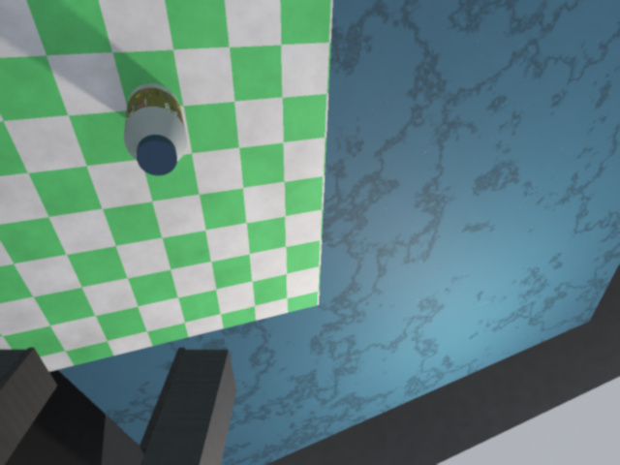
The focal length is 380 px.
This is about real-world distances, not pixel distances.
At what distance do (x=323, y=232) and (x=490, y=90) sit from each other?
30.5cm

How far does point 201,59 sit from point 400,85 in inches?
9.46

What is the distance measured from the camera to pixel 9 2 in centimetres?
30.9

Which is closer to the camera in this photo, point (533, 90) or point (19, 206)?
point (19, 206)

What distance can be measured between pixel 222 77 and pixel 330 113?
0.135m

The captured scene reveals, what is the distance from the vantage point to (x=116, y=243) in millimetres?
464

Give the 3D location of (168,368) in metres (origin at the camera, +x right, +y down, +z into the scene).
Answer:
(-0.235, 0.225, 0.625)

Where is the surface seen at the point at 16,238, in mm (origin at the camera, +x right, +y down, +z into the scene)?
(-326, 7, 421)

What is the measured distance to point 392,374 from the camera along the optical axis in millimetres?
895

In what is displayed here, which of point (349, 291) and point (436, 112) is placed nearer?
point (436, 112)

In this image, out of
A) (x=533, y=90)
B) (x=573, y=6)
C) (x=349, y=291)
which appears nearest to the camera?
(x=573, y=6)

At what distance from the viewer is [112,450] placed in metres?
2.002

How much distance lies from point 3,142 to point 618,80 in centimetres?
82.4

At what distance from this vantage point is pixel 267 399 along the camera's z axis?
778 millimetres

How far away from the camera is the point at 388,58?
1.462 ft

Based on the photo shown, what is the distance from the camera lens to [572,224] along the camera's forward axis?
78.1 cm

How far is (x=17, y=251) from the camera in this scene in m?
0.429

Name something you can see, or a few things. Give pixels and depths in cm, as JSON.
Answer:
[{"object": "bottle", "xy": [154, 129], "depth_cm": 30.4}]
